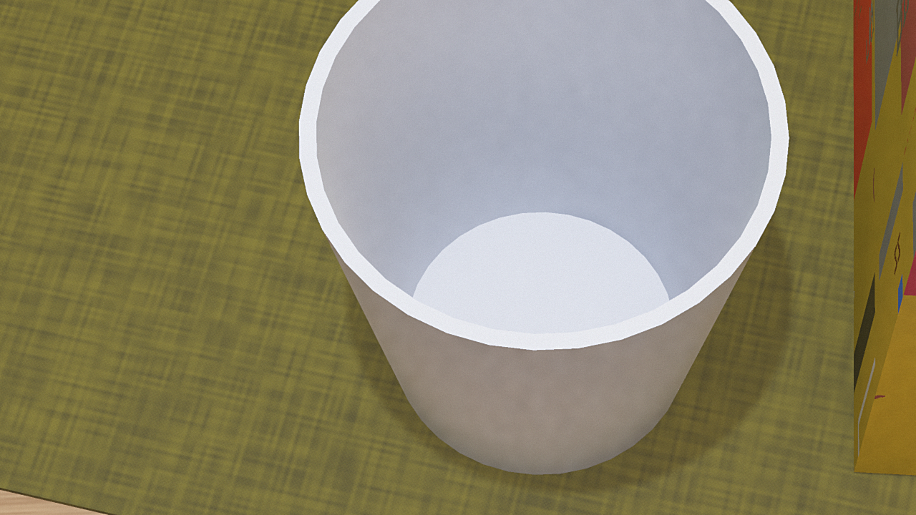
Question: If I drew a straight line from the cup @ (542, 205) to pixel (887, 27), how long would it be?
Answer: 8.4 centimeters

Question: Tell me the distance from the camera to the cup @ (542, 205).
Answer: 54.5 centimeters

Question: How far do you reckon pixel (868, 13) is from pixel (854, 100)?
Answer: 2.6 centimeters

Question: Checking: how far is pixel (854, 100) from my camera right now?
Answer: 55.8 centimeters

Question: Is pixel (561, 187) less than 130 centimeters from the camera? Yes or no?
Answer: yes

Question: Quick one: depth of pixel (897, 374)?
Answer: 48.1 centimeters

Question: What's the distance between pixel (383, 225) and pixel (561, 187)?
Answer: 4.5 centimeters

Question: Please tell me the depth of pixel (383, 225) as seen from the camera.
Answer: 51.3 centimeters

